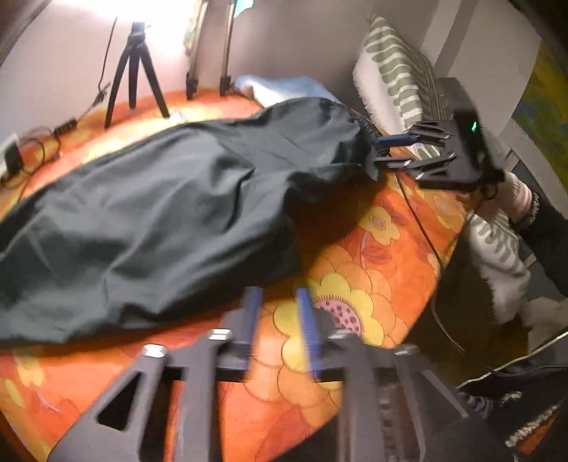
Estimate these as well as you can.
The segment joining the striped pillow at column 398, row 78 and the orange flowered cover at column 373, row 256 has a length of 65.1 cm.
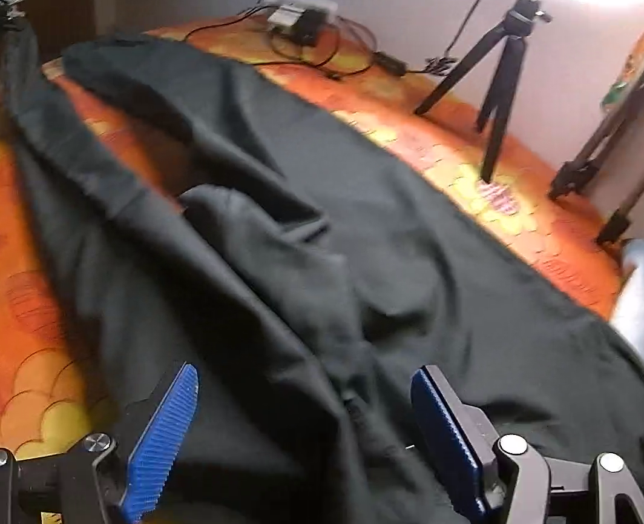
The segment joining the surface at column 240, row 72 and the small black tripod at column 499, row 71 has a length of 28.7 cm.
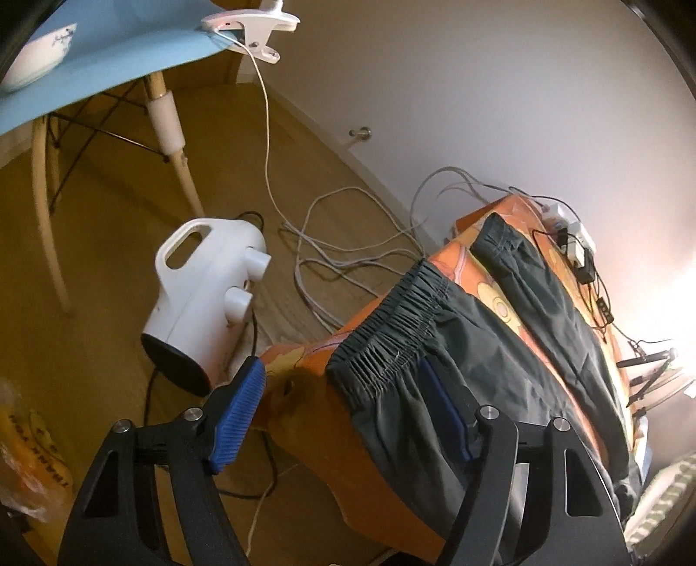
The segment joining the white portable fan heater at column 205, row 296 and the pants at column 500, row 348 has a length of 24.9 cm.
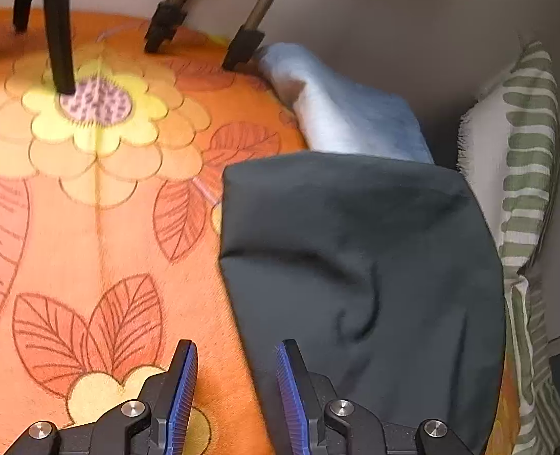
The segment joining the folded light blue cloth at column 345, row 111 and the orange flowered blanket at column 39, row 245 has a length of 27.1 cm.
